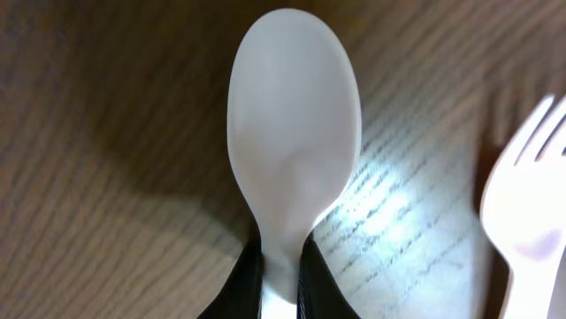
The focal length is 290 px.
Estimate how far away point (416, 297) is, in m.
0.104
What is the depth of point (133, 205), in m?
0.087
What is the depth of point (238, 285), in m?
0.068
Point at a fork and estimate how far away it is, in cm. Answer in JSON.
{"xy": [523, 208], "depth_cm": 7.9}
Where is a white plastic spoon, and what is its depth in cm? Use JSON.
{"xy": [294, 97], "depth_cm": 7.1}
